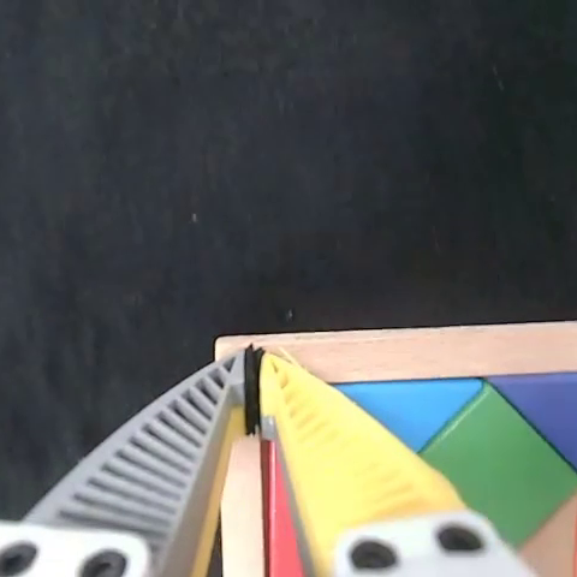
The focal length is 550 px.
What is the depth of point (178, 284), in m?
0.121
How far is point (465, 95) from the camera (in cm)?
12.0
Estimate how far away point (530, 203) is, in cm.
12.5
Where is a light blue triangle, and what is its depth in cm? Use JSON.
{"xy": [414, 409], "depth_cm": 12.3}
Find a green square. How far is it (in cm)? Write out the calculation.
Pixel: (505, 471)
Endpoints: (453, 420), (549, 516)
Size in the image = √((549 − 453)² + (516 − 420)²) = 136 px
True size ≈ 3.1 cm
Depth = focal length × true size ÷ size in the image = 550 × 3.1 ÷ 136 = 12.5 cm
